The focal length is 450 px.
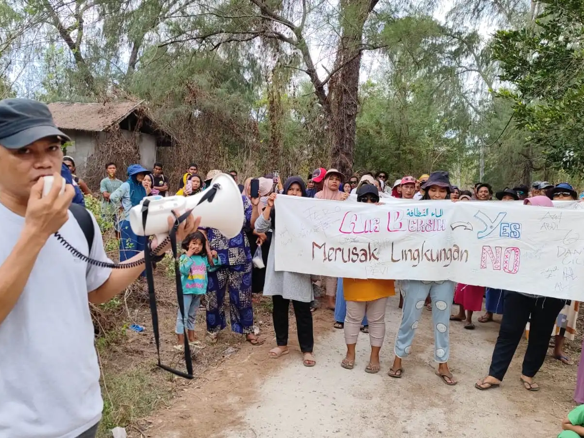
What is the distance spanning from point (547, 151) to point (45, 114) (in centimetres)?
562

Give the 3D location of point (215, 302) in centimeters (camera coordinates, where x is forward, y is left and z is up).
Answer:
(496, 85, -93)

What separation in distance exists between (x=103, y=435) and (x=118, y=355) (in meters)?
1.37

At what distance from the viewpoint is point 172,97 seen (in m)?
13.1

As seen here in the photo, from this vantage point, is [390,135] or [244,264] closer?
[244,264]

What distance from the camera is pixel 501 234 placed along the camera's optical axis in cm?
433

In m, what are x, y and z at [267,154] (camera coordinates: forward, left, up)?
(11.76, 0.64, 1.69)

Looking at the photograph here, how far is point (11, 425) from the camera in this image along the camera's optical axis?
1.21m

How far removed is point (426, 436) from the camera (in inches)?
132

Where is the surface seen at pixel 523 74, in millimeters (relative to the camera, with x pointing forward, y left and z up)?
(5495, -2729, 1711)

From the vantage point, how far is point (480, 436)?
3396mm

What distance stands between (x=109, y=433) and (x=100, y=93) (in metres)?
13.6

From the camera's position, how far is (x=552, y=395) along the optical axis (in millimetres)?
4098

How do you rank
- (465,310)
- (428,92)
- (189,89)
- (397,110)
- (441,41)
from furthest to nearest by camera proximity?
(397,110), (189,89), (428,92), (441,41), (465,310)

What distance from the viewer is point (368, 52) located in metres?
8.16

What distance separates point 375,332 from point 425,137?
14668mm

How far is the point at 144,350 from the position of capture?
4.53 meters

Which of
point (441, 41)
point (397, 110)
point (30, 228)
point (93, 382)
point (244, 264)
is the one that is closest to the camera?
point (30, 228)

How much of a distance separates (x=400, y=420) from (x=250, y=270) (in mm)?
2212

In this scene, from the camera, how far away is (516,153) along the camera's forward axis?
15.7 metres

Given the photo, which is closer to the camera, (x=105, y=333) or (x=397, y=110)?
(x=105, y=333)

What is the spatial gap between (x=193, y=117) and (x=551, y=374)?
11.9 m

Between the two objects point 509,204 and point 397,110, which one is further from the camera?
point 397,110
